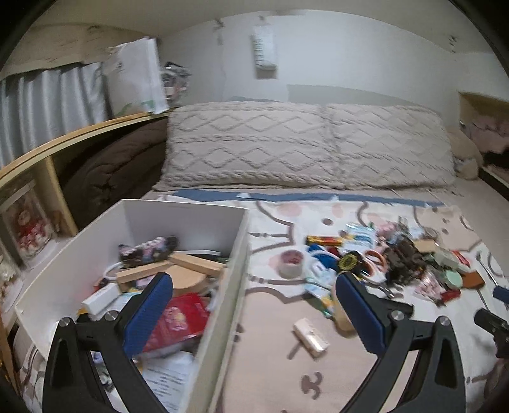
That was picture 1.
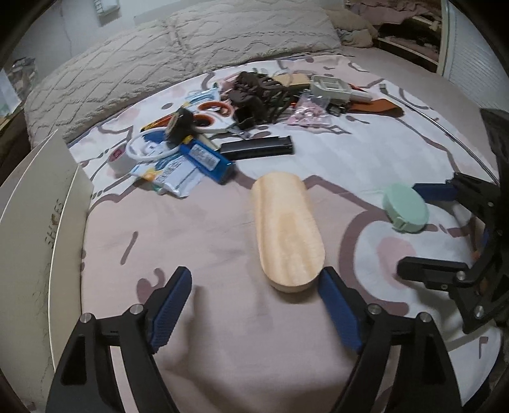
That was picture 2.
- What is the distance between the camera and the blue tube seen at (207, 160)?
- Close to 18.2 cm.
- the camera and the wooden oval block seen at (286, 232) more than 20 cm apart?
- No
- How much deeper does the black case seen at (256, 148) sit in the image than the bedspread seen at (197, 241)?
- The black case seen at (256, 148) is 4.2 cm farther back.
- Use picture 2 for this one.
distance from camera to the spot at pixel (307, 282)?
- Somewhere near 9.9 cm.
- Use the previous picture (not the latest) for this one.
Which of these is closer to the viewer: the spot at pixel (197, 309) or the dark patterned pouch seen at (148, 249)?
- The spot at pixel (197, 309), I think.
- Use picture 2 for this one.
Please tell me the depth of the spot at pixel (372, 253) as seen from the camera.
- Approximately 12.0 cm.
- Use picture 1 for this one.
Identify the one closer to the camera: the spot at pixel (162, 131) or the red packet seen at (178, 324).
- the red packet seen at (178, 324)
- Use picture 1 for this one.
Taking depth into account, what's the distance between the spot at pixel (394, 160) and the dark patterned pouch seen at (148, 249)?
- Estimated: 82.1 cm.
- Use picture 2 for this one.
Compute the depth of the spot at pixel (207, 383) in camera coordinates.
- 8.5 cm.
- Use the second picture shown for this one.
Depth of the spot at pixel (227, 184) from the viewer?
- About 17.6 cm.
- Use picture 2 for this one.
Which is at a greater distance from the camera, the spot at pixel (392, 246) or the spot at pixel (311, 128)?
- It would be the spot at pixel (311, 128).
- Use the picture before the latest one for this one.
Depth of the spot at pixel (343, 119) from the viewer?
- Looks like 65.9 cm.
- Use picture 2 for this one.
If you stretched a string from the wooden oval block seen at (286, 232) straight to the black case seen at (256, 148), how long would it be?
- Estimated: 11.0 cm.
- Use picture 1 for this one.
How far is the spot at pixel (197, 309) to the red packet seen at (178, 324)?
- About 2.7 cm apart.
